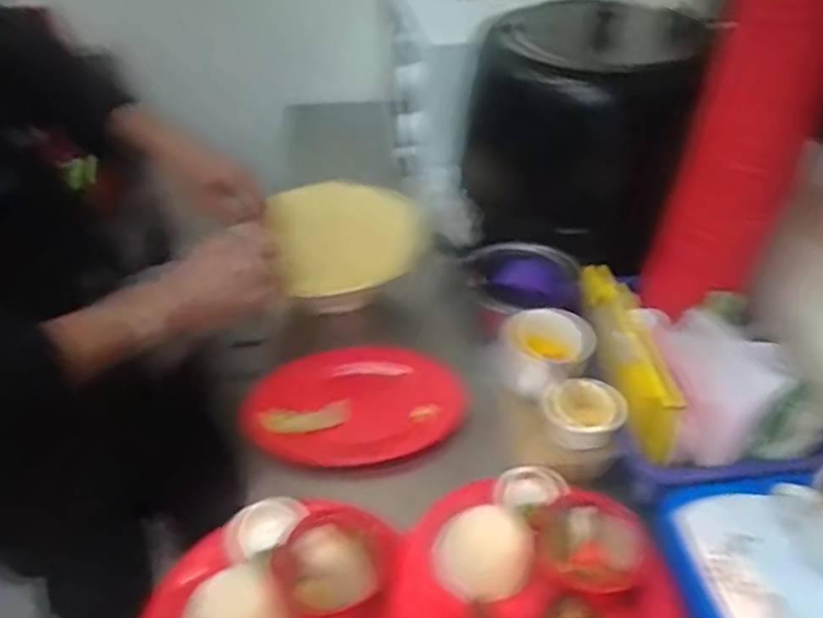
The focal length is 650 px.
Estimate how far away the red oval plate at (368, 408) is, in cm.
74.7
